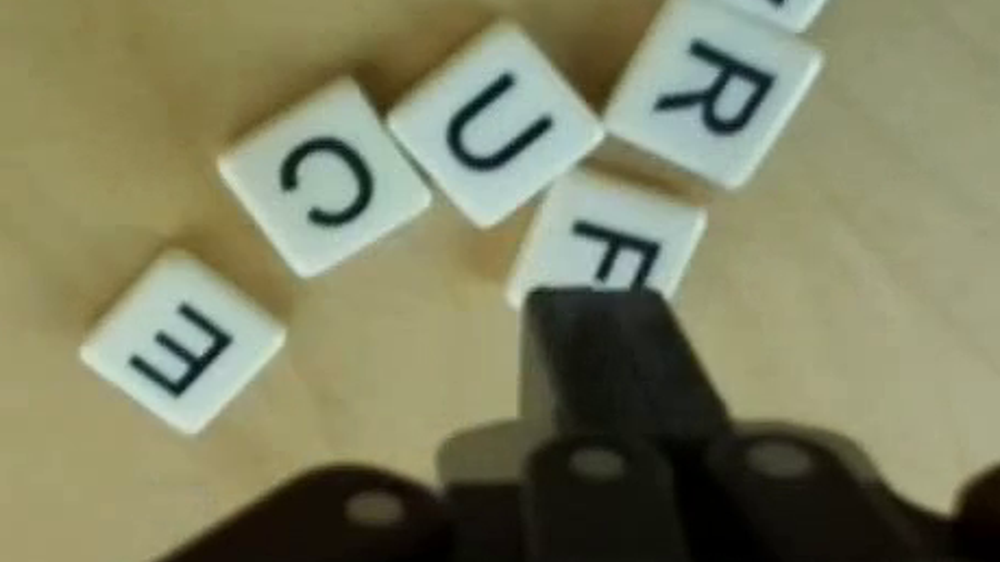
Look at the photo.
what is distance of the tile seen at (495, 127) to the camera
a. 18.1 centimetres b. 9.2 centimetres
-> a
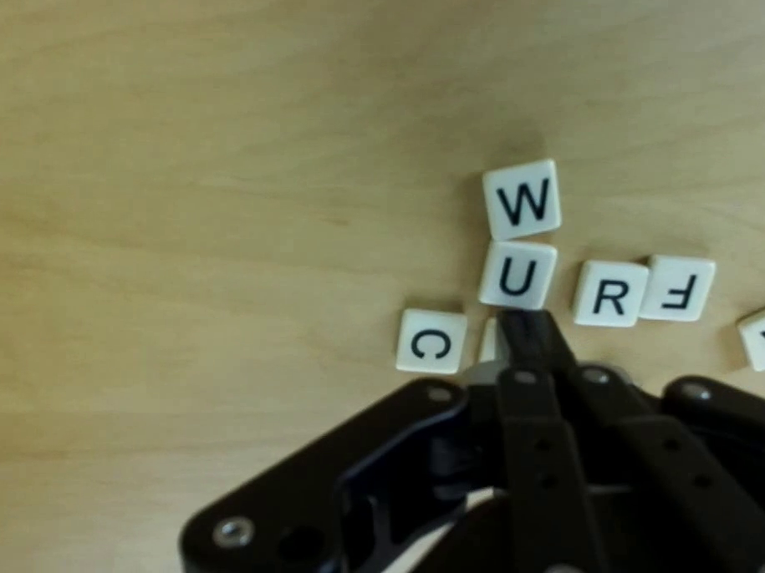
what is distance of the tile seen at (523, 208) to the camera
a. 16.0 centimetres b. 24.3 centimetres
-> a
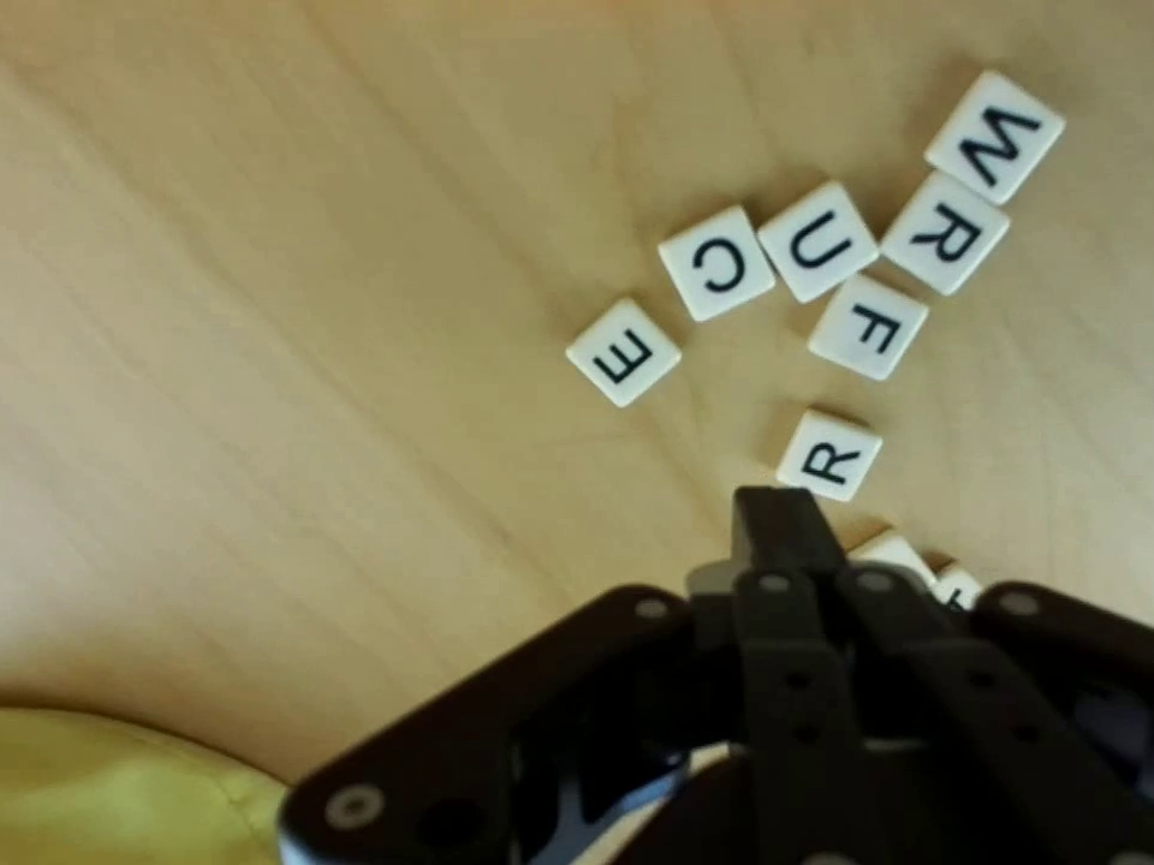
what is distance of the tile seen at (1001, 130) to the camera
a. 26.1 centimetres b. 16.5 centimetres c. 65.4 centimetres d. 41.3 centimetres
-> b
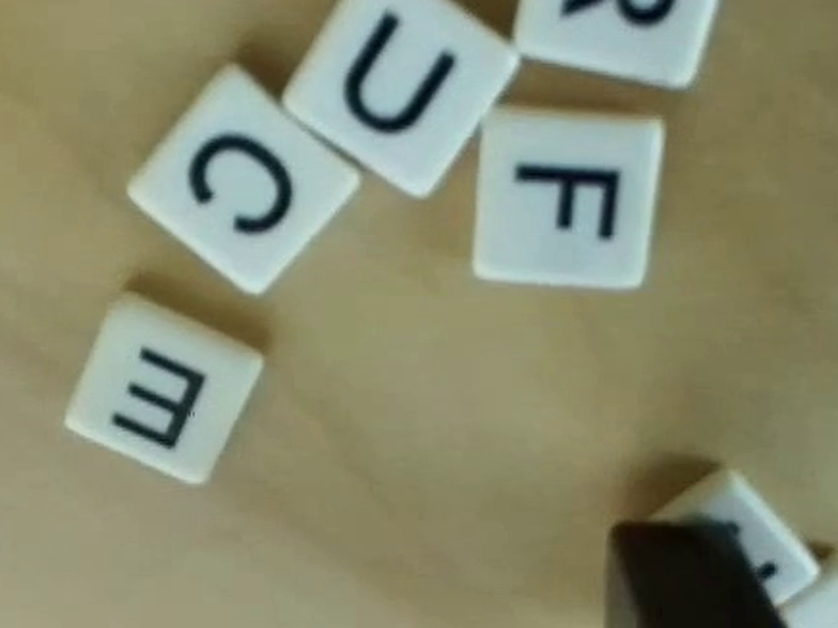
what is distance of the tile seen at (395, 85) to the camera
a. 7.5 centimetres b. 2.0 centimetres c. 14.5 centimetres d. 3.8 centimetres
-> c
